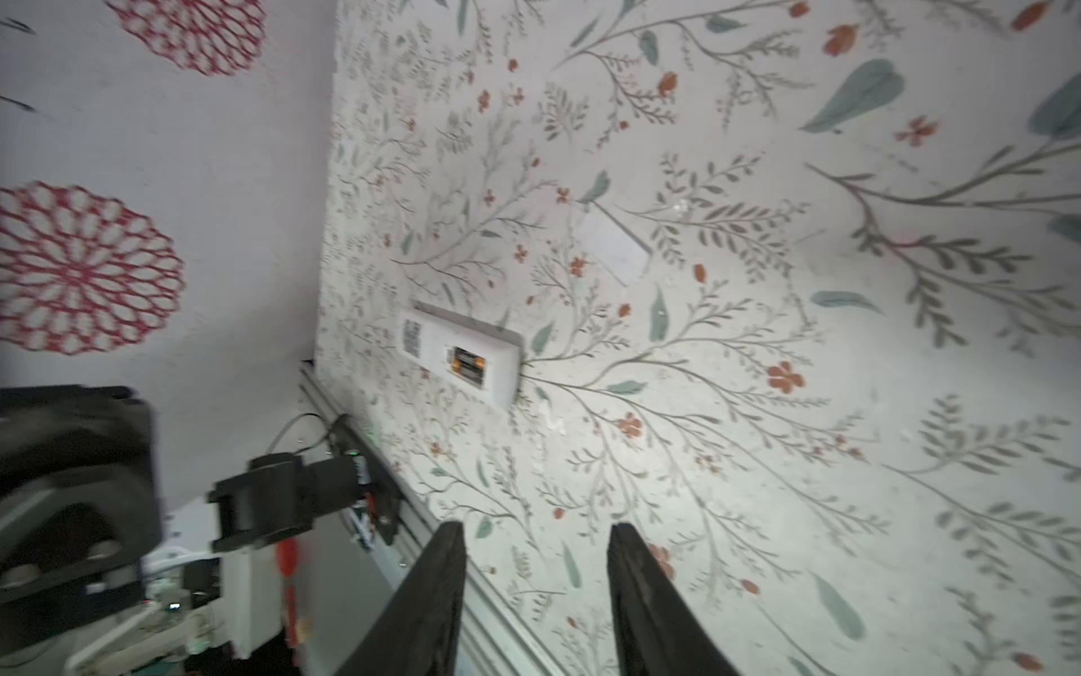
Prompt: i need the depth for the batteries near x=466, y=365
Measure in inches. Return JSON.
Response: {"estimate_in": 12.5}

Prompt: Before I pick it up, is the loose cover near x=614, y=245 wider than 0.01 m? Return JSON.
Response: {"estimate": true}

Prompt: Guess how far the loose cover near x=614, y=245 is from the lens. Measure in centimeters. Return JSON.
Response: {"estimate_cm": 23.8}

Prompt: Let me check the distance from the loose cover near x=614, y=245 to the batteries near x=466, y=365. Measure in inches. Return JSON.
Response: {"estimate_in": 6.1}

